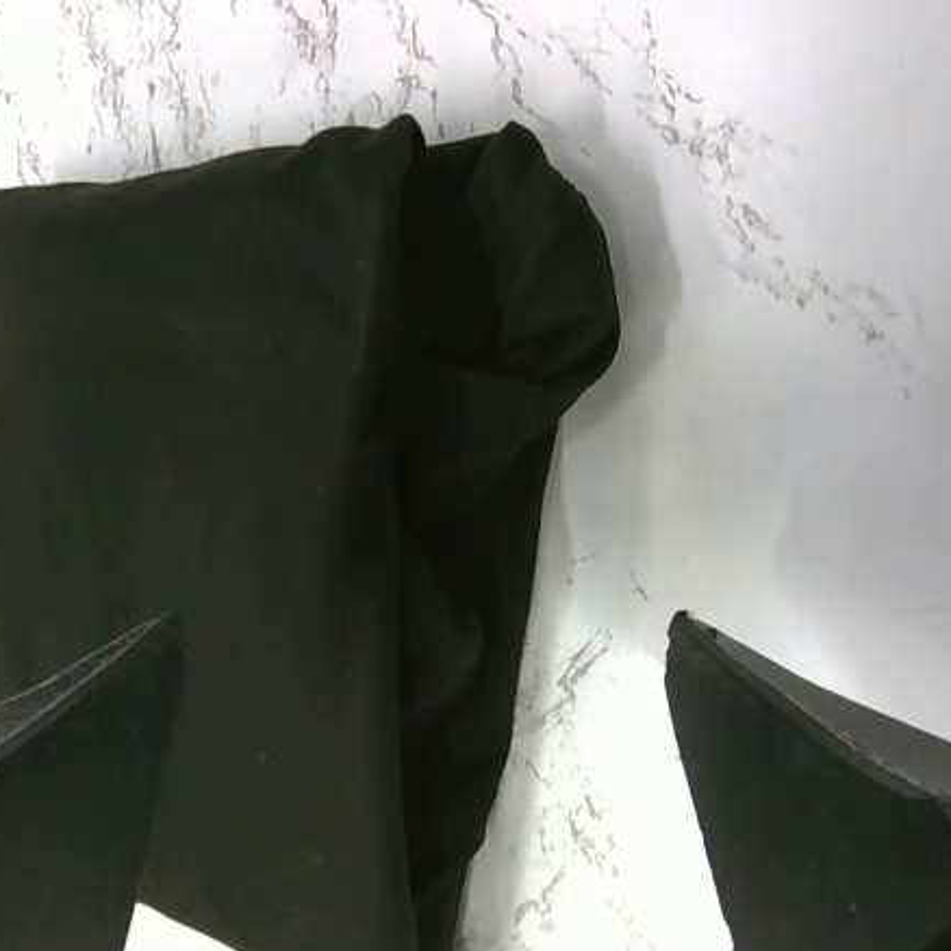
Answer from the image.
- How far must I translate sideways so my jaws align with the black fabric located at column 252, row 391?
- Left by 3.8 centimeters
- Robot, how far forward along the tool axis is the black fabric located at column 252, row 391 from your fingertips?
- 6.5 centimeters
